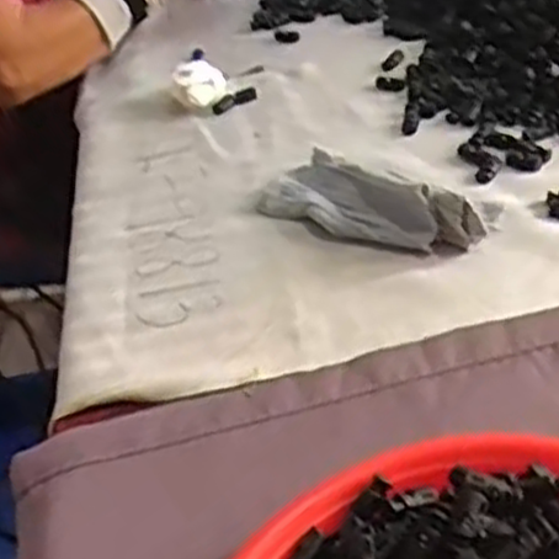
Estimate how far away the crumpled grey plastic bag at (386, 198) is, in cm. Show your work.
Edge pixels: (275, 177), (478, 241)
True size ≈ 15.1 cm
Size in pixels = √((478 − 275)² + (241 − 177)²) = 213 px
Focal length ≈ 910 px
Depth = focal length × true size / size in pixels = 910 × 15.1 / 213 = 64.5 cm
